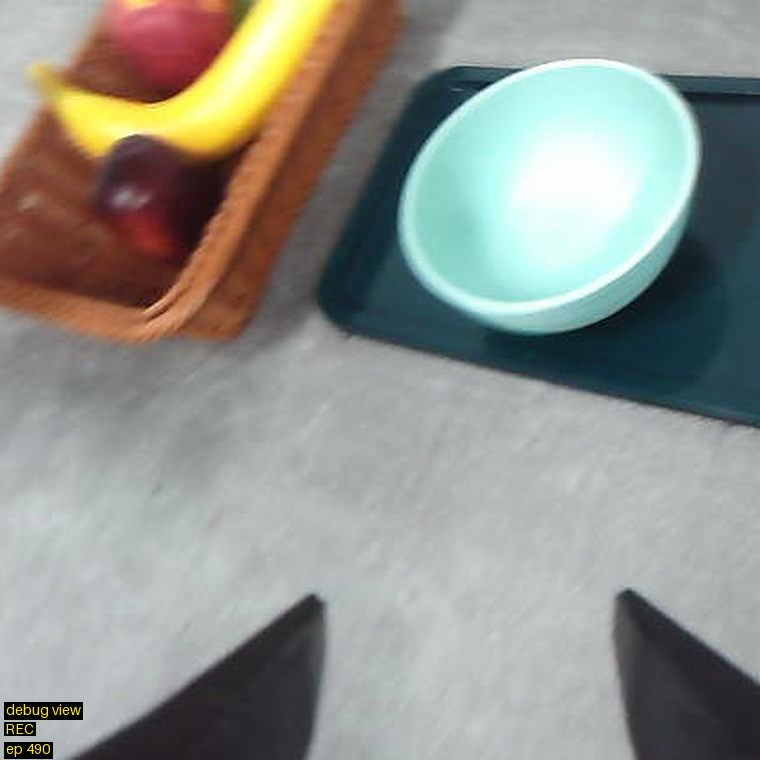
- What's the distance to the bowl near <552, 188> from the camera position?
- Approx. 37.4 cm
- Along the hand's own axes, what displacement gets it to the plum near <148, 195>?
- 15.7 cm left / 3.4 cm up / 31.0 cm forward
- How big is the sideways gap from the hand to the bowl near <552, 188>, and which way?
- 4.0 cm right
